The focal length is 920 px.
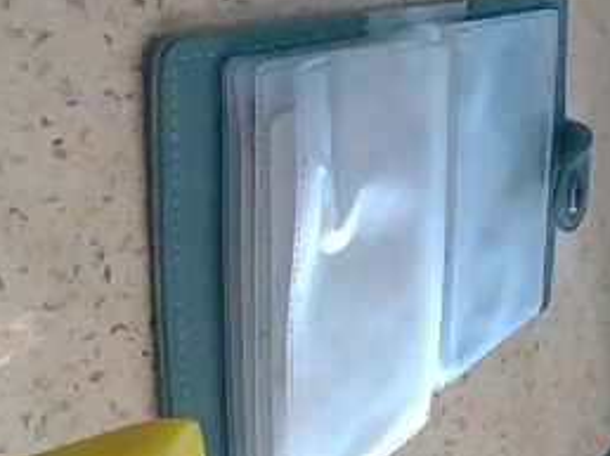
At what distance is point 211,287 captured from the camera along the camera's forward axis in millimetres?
179

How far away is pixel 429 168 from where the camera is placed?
20.7 cm

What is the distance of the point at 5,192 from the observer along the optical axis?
0.148 m

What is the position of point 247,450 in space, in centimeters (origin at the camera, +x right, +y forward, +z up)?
(-1.1, 18.9, -4.3)

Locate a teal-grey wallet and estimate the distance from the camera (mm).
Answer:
(190, 251), 174 mm

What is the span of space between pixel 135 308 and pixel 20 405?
0.026m

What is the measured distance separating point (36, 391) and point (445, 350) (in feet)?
0.380

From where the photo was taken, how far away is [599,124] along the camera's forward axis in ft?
1.042

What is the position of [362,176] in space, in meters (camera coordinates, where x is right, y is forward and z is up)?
(0.012, 0.185, 0.011)

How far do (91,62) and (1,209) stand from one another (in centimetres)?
2.7

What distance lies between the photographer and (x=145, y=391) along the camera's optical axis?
0.592 feet

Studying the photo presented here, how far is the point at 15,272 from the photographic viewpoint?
0.502 feet

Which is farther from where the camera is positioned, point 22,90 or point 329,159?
point 329,159

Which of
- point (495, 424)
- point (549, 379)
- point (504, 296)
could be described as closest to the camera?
point (504, 296)

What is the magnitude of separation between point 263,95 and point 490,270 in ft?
0.373

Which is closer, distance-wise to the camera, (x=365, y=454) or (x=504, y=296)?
(x=365, y=454)

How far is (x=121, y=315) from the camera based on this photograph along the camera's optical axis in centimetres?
17.1

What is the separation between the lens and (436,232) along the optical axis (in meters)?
0.215
